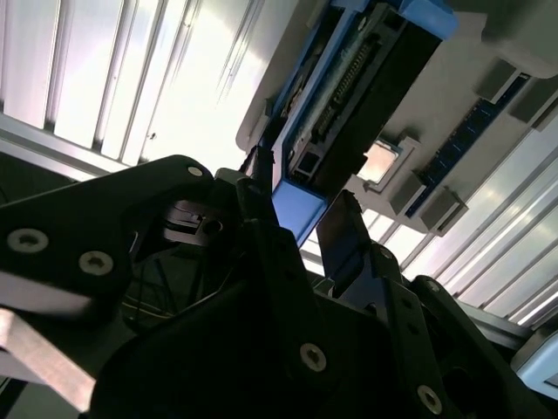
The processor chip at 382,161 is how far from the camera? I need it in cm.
27.9
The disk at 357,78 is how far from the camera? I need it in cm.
11.8
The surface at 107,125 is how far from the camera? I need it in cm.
28.6
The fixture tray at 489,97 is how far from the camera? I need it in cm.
24.6
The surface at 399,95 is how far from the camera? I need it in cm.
11.9
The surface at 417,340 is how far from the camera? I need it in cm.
8.4
